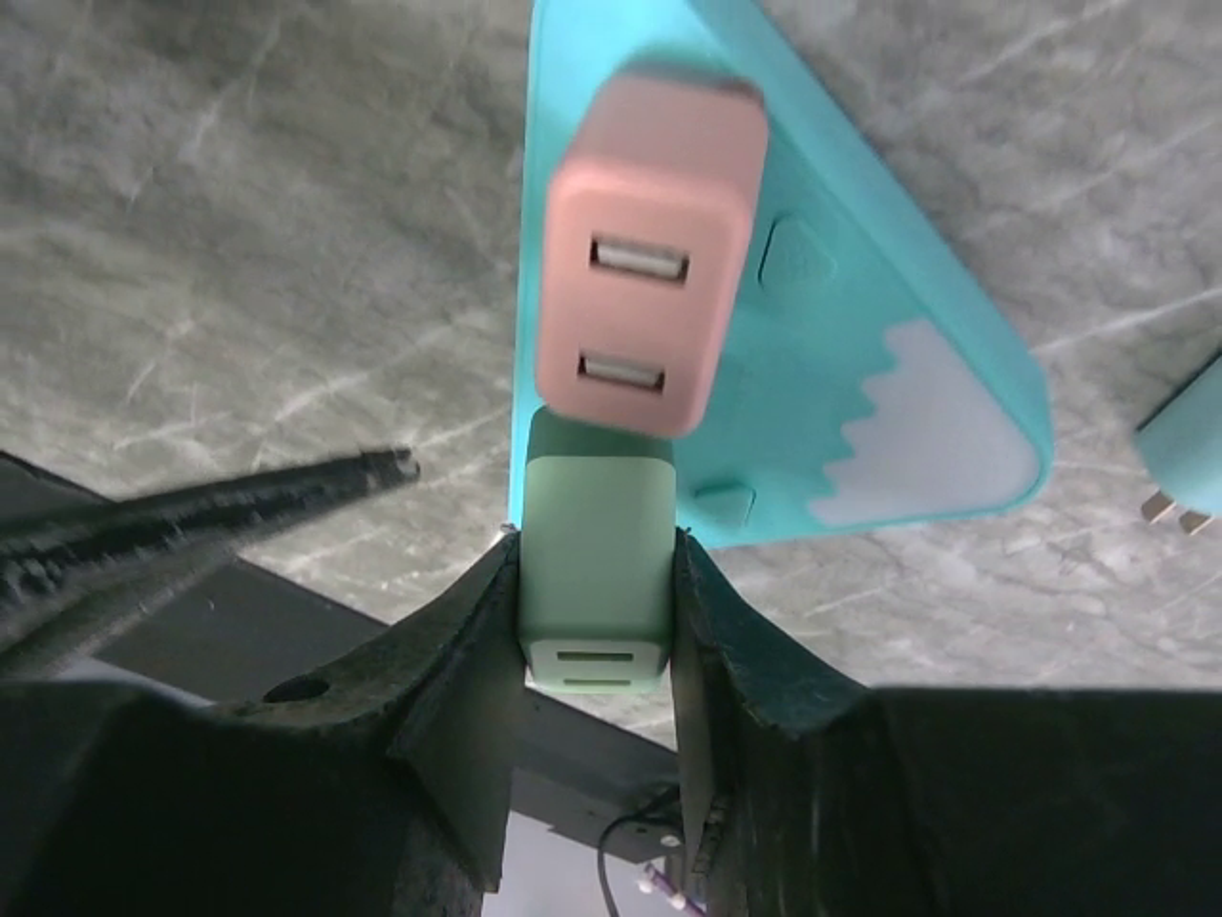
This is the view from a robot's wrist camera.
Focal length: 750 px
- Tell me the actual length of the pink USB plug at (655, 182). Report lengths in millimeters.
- ~50 mm
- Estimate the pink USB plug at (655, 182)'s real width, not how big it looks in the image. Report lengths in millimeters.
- ~25 mm
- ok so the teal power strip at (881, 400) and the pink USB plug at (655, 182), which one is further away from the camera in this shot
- The teal power strip
